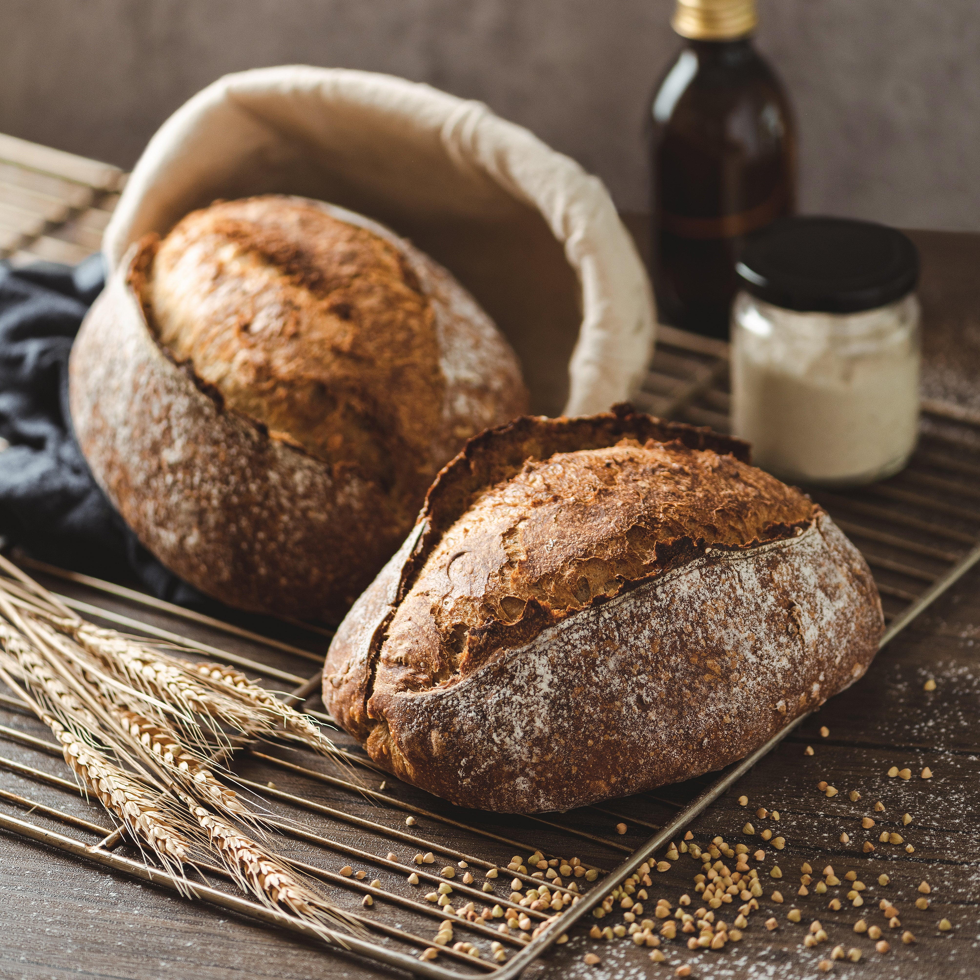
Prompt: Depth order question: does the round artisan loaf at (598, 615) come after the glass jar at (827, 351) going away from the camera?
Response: no

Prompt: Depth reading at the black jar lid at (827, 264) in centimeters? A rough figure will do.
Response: ~73 cm

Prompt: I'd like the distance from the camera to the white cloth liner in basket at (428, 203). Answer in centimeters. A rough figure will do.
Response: ~82 cm

